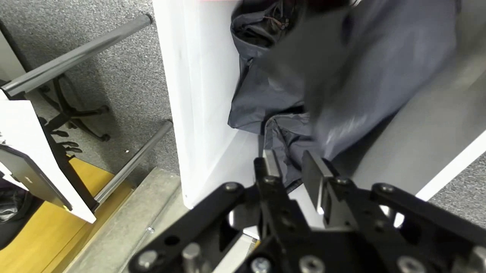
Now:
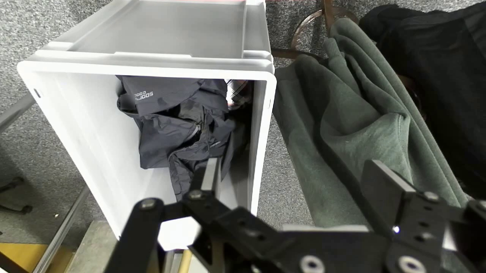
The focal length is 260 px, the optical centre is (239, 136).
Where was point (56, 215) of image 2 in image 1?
[127, 151]
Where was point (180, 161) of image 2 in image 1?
[279, 131]
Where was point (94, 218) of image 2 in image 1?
[157, 165]
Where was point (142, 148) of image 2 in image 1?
[237, 100]
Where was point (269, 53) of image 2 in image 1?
out of view
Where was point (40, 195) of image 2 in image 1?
[119, 128]
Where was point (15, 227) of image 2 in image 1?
[93, 150]
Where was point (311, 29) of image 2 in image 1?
out of view
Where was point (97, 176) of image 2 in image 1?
[186, 113]
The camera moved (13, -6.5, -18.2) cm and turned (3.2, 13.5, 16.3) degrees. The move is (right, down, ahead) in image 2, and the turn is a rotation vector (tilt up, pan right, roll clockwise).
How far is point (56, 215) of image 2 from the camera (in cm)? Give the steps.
Match in image 1: (127, 151)
Lens distortion: small
Corrected for the turn = (127, 151) rotated by (-3.2, -13.5, -16.3) degrees = (57, 214)
Parallax in x = 57 - 56 = 1 px, too small to triangulate
Depth by eye ≈ 208.4 cm
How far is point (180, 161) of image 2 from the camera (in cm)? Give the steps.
Match in image 1: (279, 131)
Lens distortion: small
Corrected for the turn = (279, 131) rotated by (-3.2, -13.5, -16.3) degrees = (217, 143)
Parallax in x = 217 - 180 = 37 px
Pixels from centre = 217 - 239 = -22 px
Depth = (focal length * move right - pixels from centre * move ahead) / parallax = (260 * 13 - (-22) * (-18.2)) / 37 = (3380 - 400.4) / 37 = 2979.6 / 37 = 80.5 cm
